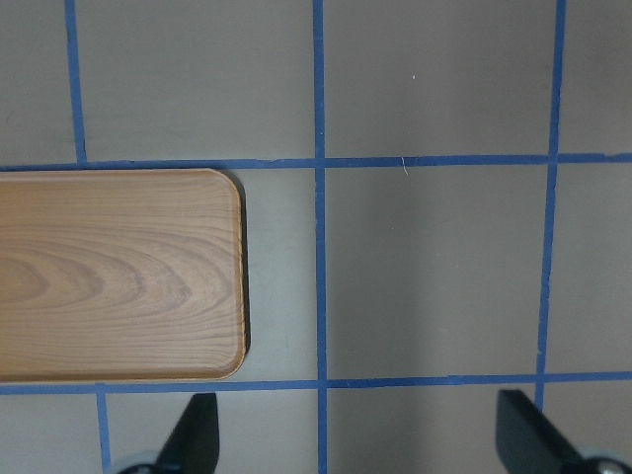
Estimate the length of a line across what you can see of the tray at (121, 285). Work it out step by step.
Physical size: about 22.5 cm
Opposite edges: (119, 171), (122, 379)
Size in pixels = sqrt((122 - 119)^2 + (379 - 171)^2) = 208 px
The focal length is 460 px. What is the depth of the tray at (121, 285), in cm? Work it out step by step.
Distance = focal length * physical size / size in pixels = 460 * 22.5 / 208 = 49.8 cm
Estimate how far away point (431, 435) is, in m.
0.515
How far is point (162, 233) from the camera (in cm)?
47.6
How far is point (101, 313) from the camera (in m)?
0.487
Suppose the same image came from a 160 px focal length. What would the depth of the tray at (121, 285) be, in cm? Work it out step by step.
Distance = focal length * physical size / size in pixels = 160 * 22.5 / 208 = 17.3 cm
